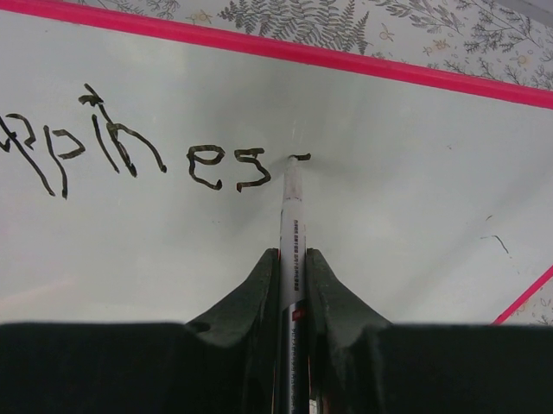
how far between the spot at (119, 106) and the spot at (223, 306)
Give it in meters.
0.116
Camera distance of the spot at (427, 284)? Give it in meters.
0.231
Which one is less deep in the scene, the spot at (79, 271) or the spot at (304, 21)?
spot at (79, 271)
Estimate the distance that separates the spot at (365, 235) and the spot at (518, 283). Give it in meters.
0.109
Report the point-to-point distance between the spot at (427, 284) and the spot at (79, 271). Give it in meters.
0.230
Can you tell how far the spot at (223, 306) is from the camera? Give it in meters.
0.089
i need the depth for the spot at (518, 283)
Give it in meters.
0.225
Of the spot at (119, 106) and the spot at (365, 235), which is a longer way from the camera?
spot at (365, 235)
